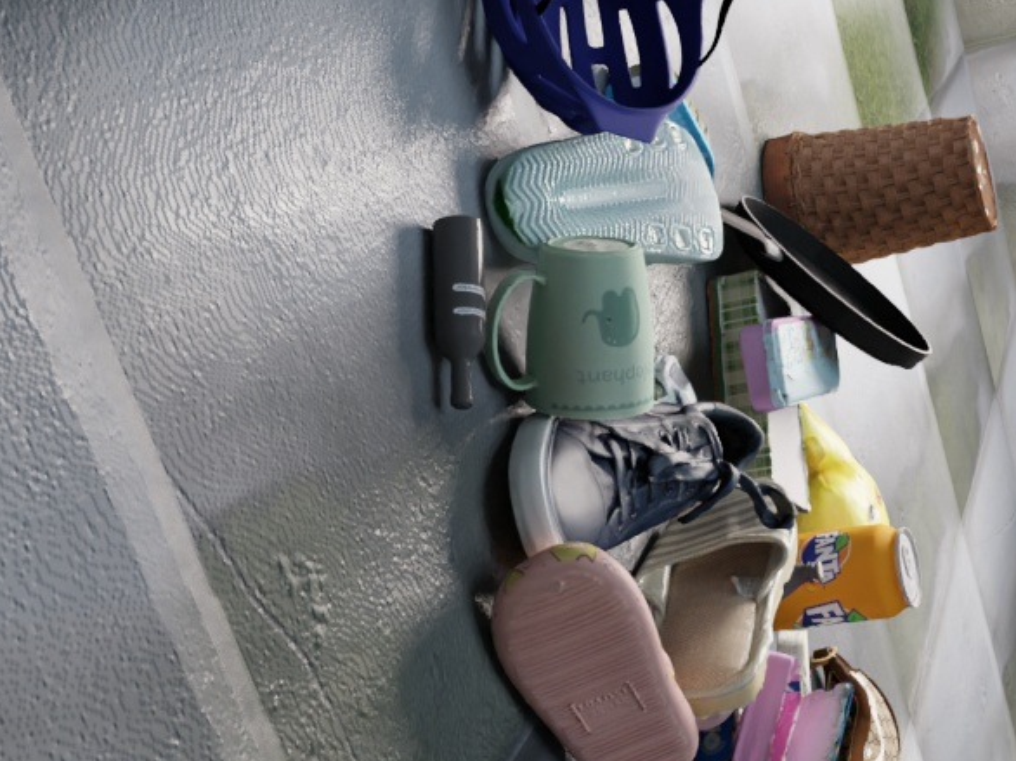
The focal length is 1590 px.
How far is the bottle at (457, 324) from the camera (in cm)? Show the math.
Edge pixels: (456, 214), (459, 410)
Actual size across the line of sight ~ 11.4 cm
Apparent size = sqrt((459 - 456)**2 + (410 - 214)**2) = 196 px
Distance from the camera = focal length * actual size / apparent size = 1590 * 11.4 / 196 = 92.5 cm
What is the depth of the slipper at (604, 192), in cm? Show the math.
Edge pixels: (489, 225), (715, 185)
Actual size across the line of sight ~ 15.9 cm
Apparent size = sqrt((715 - 489)**2 + (225 - 185)**2) = 230 px
Distance from the camera = focal length * actual size / apparent size = 1590 * 15.9 / 230 = 109.9 cm
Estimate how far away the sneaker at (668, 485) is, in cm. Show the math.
Edge pixels: (511, 512), (781, 489)
Actual size across the line of sight ~ 18.0 cm
Apparent size = sqrt((781 - 511)**2 + (512 - 489)**2) = 271 px
Distance from the camera = focal length * actual size / apparent size = 1590 * 18.0 / 271 = 105.6 cm
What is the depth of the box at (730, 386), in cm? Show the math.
Edge pixels: (753, 271), (794, 502)
Actual size across the line of sight ~ 20.6 cm
Apparent size = sqrt((794 - 753)**2 + (502 - 271)**2) = 235 px
Distance from the camera = focal length * actual size / apparent size = 1590 * 20.6 / 235 = 139.4 cm
